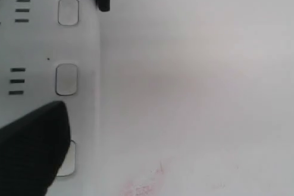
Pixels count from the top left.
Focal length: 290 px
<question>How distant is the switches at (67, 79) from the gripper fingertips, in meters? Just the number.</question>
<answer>0.085</answer>
